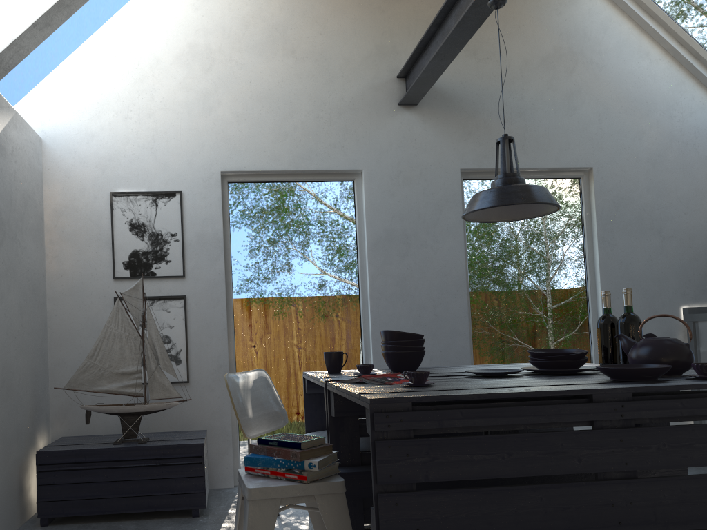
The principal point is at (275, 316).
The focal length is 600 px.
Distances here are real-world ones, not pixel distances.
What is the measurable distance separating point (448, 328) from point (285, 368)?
3.83 ft

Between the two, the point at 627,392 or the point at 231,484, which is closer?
the point at 627,392

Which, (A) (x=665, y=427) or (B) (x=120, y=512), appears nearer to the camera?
(A) (x=665, y=427)

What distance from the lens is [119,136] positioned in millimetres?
4044

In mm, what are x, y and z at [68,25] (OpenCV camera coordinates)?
(-3925, -5504, 11405)

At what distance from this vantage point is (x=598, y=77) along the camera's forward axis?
4355 millimetres

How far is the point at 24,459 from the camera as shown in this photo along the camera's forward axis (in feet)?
11.2

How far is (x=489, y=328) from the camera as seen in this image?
4288mm

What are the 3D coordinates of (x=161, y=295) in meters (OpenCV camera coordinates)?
(-0.78, -0.14, 4.03)

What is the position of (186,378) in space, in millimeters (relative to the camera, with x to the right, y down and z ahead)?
(-621, 412, 4009)

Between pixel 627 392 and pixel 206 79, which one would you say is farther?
pixel 206 79

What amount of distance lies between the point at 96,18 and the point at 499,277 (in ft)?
33.8

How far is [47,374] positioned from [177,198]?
4.73ft

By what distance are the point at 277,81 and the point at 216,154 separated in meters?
0.66

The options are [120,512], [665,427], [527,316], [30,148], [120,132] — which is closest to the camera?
[665,427]

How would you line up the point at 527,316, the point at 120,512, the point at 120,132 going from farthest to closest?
the point at 527,316 → the point at 120,132 → the point at 120,512

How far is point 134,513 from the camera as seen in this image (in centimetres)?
349

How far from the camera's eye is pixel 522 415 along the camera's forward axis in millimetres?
1800

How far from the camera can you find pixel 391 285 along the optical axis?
416cm

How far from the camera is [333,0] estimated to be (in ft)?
13.8

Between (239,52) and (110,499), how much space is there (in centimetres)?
302

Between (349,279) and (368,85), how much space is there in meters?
1.36

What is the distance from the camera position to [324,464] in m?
2.06
